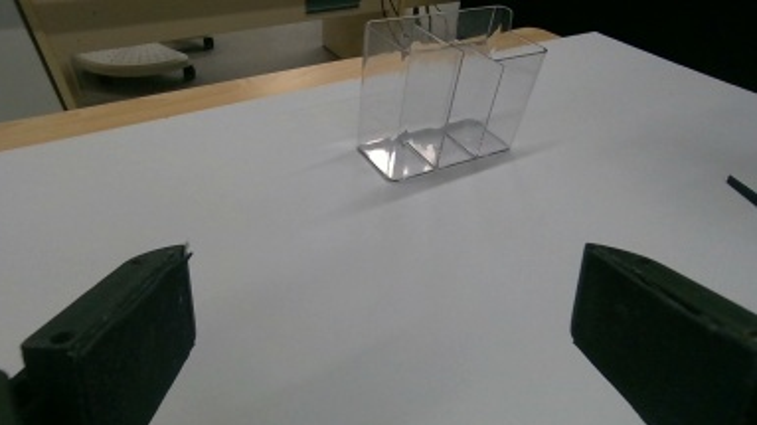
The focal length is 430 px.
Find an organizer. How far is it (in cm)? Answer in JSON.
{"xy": [449, 72], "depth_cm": 28.3}
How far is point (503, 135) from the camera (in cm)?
35.4
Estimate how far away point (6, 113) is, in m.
1.18
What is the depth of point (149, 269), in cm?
8.0
